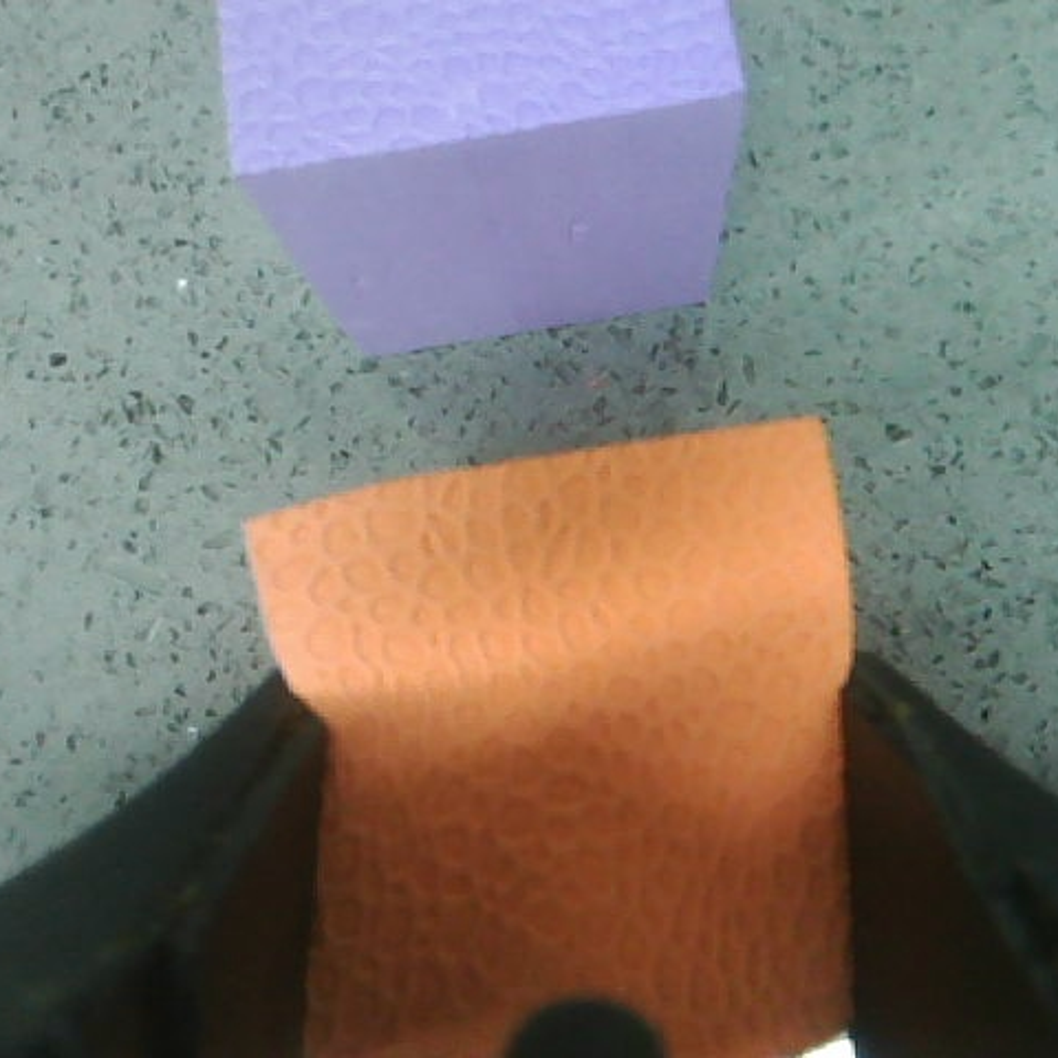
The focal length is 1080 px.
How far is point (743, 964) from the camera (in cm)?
10.2
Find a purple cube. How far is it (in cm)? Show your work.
Location: (470, 166)
Edge pixels: (239, 177), (728, 177)
Size in the image = 728 - 239 = 489 px
Real size: about 6.0 cm
Depth = focal length * real size / size in the image = 1080 * 6.0 / 489 = 13.3 cm
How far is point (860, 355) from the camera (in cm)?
18.0
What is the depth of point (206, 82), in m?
0.204
